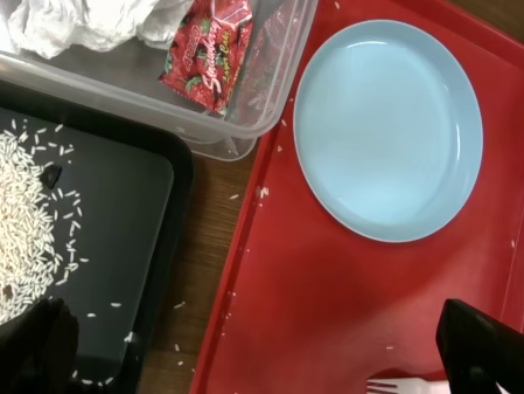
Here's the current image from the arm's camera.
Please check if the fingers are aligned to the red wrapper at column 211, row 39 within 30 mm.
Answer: No.
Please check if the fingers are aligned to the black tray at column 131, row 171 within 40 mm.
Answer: No.
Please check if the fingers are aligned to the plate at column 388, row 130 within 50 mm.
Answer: No.
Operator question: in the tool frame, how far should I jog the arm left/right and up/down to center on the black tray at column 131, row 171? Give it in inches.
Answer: Left by 3.5 in, then down by 1.5 in.
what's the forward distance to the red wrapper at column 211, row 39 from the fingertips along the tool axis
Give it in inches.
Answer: 8.7 in.
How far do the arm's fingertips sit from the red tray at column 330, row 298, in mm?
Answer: 231 mm.
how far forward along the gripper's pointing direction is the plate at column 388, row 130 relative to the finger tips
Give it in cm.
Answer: 24.9 cm.
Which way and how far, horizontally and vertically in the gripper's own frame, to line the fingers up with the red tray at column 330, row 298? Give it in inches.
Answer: Right by 2.3 in, then down by 5.8 in.
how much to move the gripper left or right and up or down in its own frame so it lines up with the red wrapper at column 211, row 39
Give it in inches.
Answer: Left by 1.3 in, then up by 1.8 in.
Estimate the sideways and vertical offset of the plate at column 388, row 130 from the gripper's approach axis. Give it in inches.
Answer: Right by 4.5 in, then down by 1.2 in.
